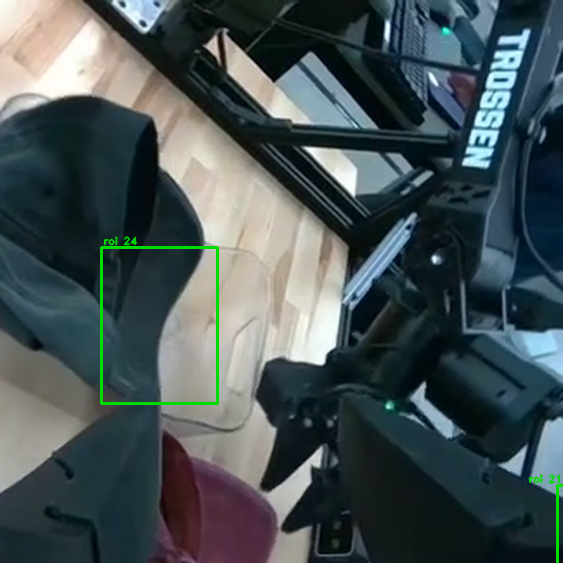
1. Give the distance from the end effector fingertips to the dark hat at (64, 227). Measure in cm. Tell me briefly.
Distance is 32.0 centimetres.
